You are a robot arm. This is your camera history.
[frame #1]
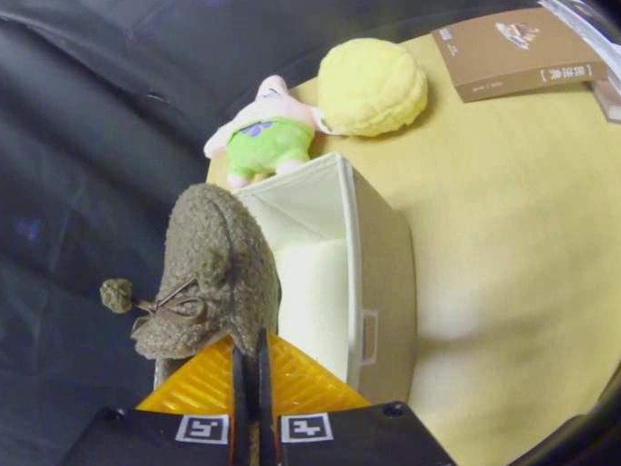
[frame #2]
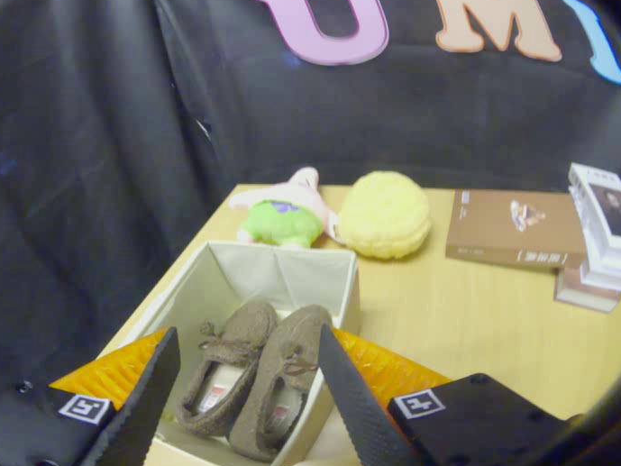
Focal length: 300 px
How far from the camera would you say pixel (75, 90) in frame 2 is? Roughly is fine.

around 48 centimetres

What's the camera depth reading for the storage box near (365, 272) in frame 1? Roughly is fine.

around 18 centimetres

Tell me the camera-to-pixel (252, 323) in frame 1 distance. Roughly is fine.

around 13 centimetres

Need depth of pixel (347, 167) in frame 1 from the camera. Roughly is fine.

around 21 centimetres

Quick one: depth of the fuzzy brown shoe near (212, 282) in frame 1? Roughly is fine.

around 12 centimetres

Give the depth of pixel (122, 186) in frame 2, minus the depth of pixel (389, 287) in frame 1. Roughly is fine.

46 centimetres

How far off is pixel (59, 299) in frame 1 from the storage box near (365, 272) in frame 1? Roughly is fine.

around 73 centimetres

